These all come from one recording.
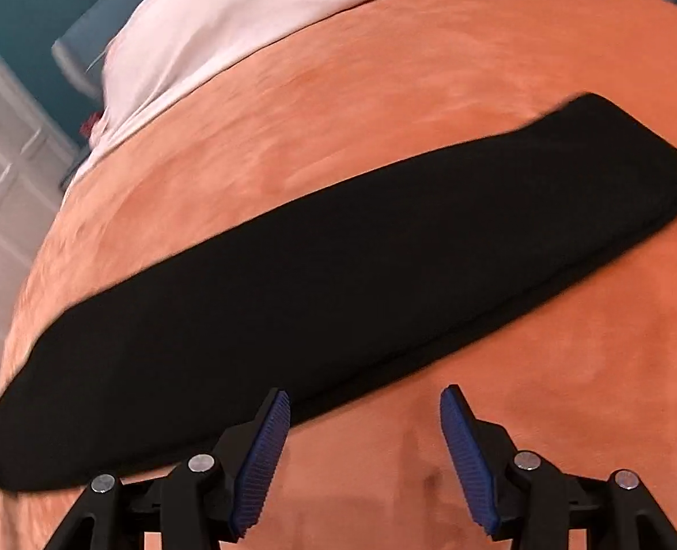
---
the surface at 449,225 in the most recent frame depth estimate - 190 mm
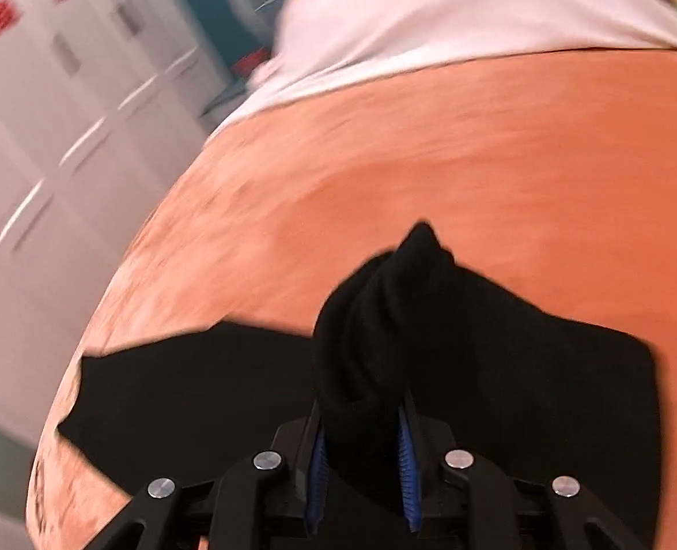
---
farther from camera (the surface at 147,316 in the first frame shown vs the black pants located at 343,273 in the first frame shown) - The surface at 147,316 in the first frame shown
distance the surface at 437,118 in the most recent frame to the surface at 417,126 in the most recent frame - 36 mm
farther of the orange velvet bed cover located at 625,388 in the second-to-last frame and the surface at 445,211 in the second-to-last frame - The surface at 445,211 in the second-to-last frame
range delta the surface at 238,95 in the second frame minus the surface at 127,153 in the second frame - 283 mm
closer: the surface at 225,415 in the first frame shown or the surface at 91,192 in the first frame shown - The surface at 225,415 in the first frame shown
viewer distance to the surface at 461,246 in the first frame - 179 mm
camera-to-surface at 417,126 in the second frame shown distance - 512 mm
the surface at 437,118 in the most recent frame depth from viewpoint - 509 mm
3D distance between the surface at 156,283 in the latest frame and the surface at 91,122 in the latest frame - 1055 mm
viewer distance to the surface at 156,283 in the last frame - 543 mm
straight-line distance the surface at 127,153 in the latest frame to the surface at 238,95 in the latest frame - 593 mm
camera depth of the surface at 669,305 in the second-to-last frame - 116 mm
